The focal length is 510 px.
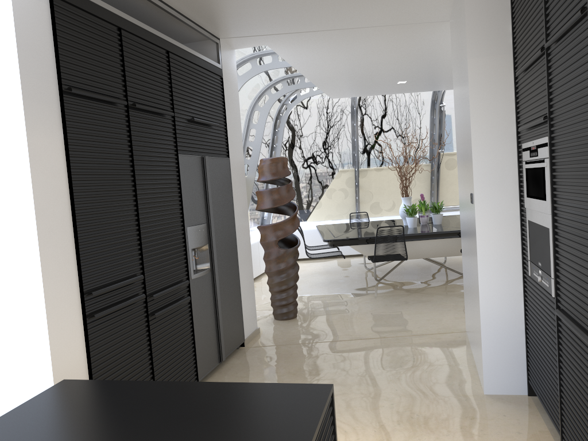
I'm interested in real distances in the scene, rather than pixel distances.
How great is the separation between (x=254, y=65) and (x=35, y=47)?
4.47 meters

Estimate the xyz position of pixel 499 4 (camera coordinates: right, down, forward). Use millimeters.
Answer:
(1301, -1370, 3228)

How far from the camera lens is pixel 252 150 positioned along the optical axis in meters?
8.42

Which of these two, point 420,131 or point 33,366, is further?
point 420,131

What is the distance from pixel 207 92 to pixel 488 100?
7.53ft

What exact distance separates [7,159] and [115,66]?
964mm

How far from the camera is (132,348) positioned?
10.2 feet

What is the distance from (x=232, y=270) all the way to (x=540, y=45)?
3.08 meters

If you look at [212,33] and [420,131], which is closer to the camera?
[212,33]

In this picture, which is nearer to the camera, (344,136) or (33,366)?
(33,366)

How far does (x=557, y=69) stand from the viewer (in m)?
2.34

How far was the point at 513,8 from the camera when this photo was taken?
3191mm

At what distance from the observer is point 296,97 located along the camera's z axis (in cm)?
947

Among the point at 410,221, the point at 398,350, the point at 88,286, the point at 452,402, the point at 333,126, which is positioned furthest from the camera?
the point at 333,126

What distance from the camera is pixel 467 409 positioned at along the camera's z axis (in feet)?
10.7

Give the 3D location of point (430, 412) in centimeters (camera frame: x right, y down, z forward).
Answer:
(87, 122, 325)

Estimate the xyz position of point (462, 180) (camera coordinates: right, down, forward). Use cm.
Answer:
(141, -33, 427)

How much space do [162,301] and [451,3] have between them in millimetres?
3292

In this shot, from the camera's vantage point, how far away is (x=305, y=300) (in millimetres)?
6660

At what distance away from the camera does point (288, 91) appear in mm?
8184

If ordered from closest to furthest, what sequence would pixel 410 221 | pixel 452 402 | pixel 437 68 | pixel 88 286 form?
pixel 88 286 < pixel 452 402 < pixel 437 68 < pixel 410 221

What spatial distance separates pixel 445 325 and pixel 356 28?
299 centimetres

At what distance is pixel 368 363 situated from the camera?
420 cm
